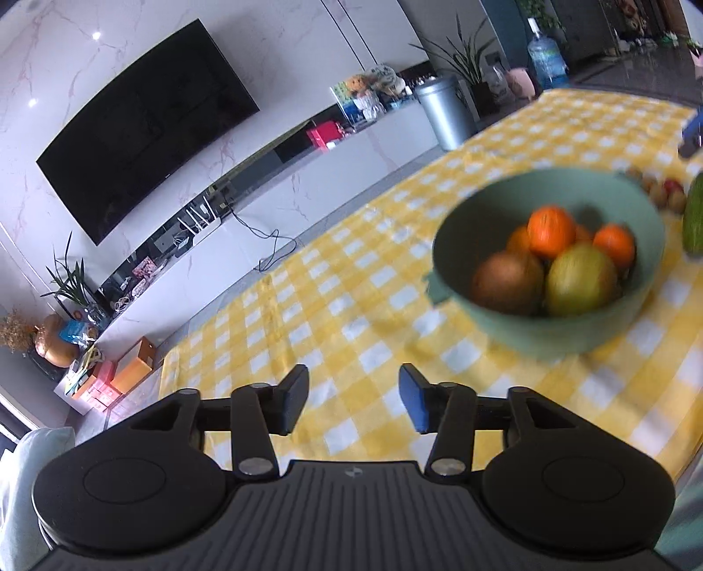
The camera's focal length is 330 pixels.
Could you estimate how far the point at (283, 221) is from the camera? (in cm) 168.6
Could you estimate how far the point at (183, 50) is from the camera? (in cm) 118.9
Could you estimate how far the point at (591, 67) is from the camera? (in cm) 183.3
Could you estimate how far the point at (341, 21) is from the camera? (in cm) 148.4
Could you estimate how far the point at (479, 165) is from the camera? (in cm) 50.6
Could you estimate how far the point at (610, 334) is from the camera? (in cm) 17.0
